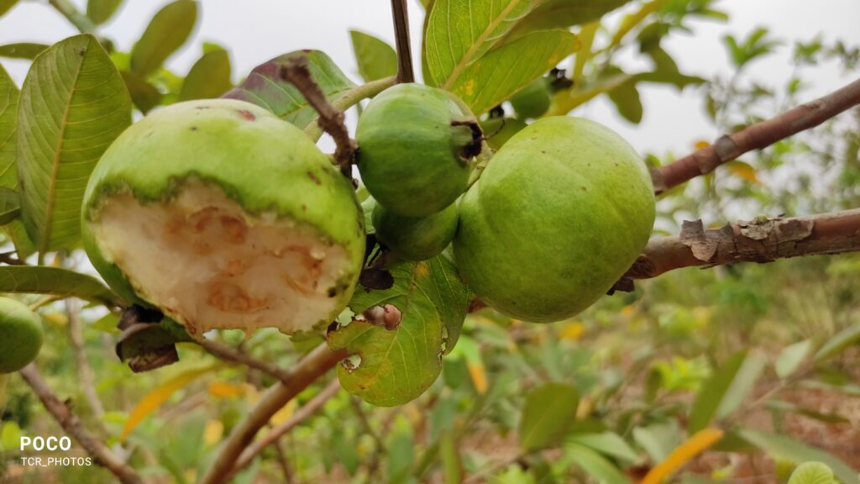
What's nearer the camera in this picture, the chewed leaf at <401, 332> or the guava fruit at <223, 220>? It looks like the guava fruit is nearer.
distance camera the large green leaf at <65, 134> The camera is 23.1 centimetres from the large green leaf at <65, 134>.
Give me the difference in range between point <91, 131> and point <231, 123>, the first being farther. Estimated 5.9 centimetres.
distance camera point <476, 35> 22.9 centimetres or so.
